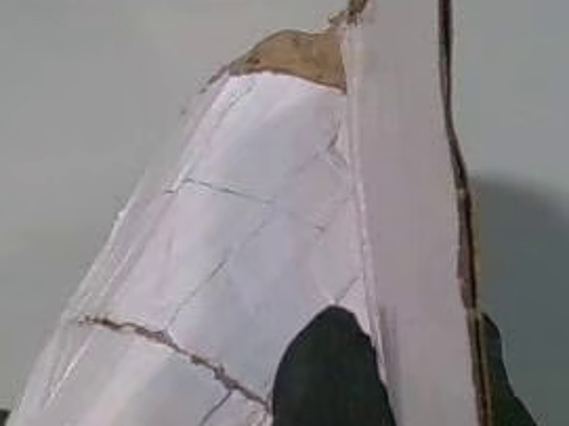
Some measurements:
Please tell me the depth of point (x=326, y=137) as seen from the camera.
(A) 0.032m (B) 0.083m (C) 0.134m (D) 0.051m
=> C
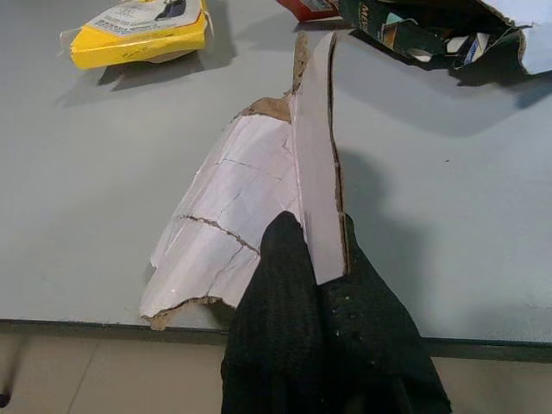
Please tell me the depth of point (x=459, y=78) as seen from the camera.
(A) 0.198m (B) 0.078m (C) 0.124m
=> A
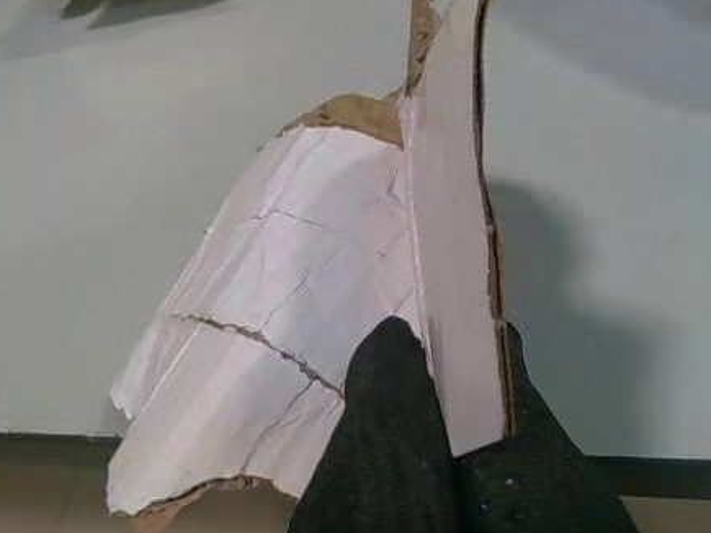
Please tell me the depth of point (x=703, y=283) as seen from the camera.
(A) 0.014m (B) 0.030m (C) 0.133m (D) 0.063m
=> C
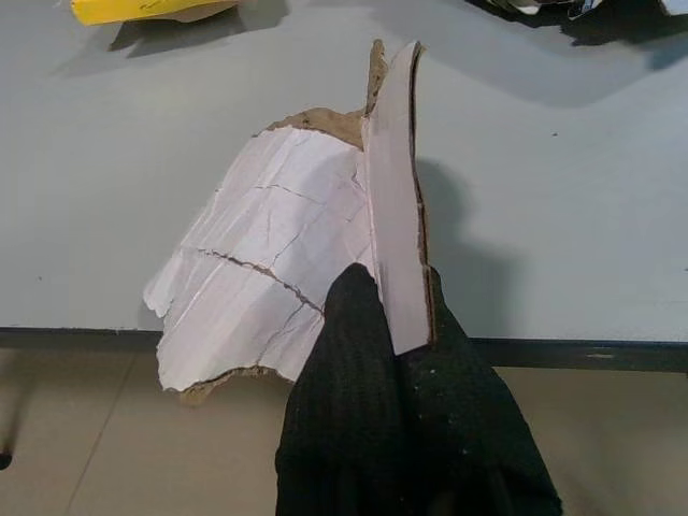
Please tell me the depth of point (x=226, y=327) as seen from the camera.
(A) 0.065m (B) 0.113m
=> B
